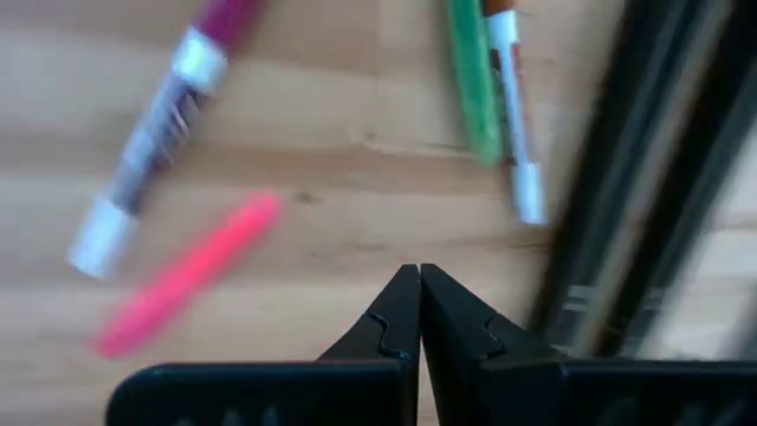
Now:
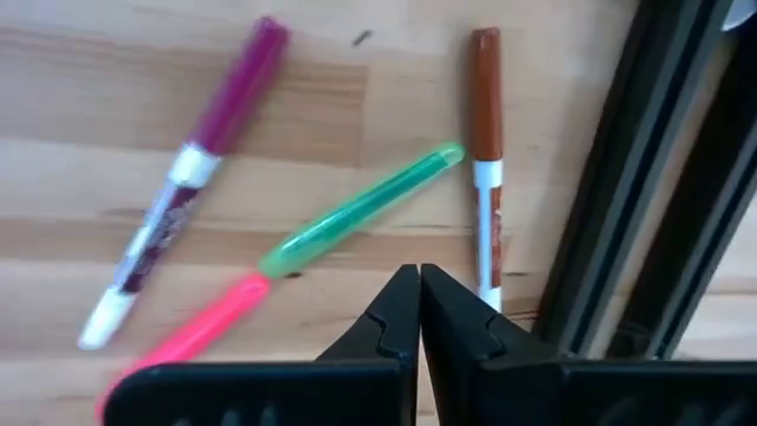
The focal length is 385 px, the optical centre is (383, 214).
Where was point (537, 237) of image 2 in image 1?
[553, 162]
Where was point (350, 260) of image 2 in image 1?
[364, 183]
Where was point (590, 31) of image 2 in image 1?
out of view
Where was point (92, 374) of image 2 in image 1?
[93, 307]
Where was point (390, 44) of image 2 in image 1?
out of view
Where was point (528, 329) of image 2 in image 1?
[542, 263]
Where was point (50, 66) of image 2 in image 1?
out of view
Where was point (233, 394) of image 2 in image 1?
on the gripper
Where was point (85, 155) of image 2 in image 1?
[79, 50]
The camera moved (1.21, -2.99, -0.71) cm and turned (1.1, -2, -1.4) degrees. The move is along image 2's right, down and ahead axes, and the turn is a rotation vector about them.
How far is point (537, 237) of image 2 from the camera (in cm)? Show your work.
Same point in image 1: (553, 162)
Lens distortion: small
Corrected for the turn = (553, 162) rotated by (-1.1, 2, 1.4) degrees = (570, 173)
Parallax in y = 173 - 237 = -64 px
Pixels from centre = 173 - 214 = -41 px
Depth = (focal length * move down - pixels from centre * move ahead) / parallax = (385 * (-2.99) - (-41) * (-0.71)) / (-64) = (-1151.15 - 29.11) / (-64) = -1180.26 / (-64) = 18.4 cm
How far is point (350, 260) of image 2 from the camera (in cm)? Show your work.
Same point in image 1: (364, 183)
Lens distortion: small
Corrected for the turn = (364, 183) rotated by (-1.1, 2, 1.4) degrees = (378, 190)
Parallax in y = 190 - 260 = -70 px
Pixels from centre = 190 - 214 = -24 px
Depth = (focal length * move down - pixels from centre * move ahead) / parallax = (385 * (-2.99) - (-24) * (-0.71)) / (-70) = (-1151.15 - 17.04) / (-70) = -1168.19 / (-70) = 16.7 cm
